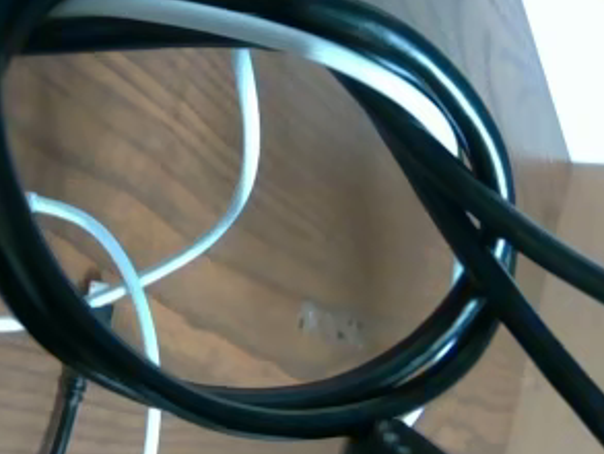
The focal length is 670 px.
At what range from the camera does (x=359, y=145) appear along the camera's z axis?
35.1 centimetres

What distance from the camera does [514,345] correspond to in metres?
0.726

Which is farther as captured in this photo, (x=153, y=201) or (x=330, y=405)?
(x=153, y=201)

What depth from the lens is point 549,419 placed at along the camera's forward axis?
0.765 metres

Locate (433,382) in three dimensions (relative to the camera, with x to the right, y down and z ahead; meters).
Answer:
(0.018, 0.022, 0.101)

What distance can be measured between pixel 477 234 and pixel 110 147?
0.422 feet

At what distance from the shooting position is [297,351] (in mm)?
326

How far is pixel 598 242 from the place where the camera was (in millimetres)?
800

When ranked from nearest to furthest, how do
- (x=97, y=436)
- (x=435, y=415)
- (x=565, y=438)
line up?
(x=97, y=436) < (x=435, y=415) < (x=565, y=438)

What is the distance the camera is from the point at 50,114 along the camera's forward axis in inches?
6.91

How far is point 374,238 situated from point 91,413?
212 millimetres

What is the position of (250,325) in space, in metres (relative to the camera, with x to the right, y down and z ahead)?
(-0.023, 0.041, 0.285)

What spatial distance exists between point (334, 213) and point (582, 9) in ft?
1.126

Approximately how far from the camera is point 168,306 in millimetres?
235

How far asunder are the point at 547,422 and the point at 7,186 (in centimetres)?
77.6

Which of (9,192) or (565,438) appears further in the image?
(565,438)

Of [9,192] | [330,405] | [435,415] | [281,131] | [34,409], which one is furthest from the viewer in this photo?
[435,415]

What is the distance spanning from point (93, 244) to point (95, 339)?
5.00 inches

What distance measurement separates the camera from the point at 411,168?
10.0 centimetres

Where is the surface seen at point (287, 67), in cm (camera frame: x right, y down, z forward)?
(-0.7, -6.6, 28.0)

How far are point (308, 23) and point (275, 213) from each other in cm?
20.7

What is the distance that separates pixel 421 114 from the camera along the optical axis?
9.4cm

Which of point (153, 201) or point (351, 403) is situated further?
point (153, 201)
